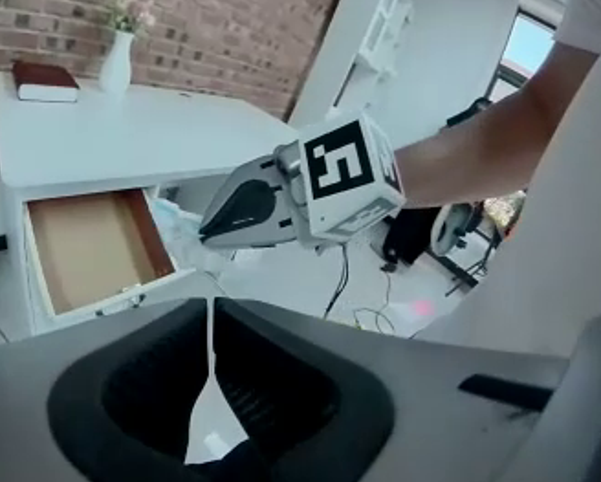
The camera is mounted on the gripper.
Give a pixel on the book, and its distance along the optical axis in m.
(46, 81), 0.50 m

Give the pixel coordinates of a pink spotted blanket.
no pink spotted blanket in view

